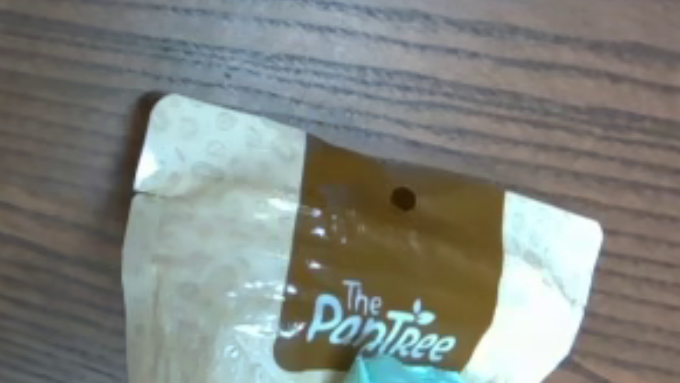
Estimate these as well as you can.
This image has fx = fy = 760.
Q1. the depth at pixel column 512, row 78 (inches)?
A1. 9.8 inches

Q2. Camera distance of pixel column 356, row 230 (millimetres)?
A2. 209 millimetres

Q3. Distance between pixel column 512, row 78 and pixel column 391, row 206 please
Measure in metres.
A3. 0.061 metres

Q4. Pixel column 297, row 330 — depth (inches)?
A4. 7.8 inches

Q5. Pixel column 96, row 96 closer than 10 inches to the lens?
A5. Yes

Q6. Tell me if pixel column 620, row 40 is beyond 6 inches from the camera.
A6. Yes

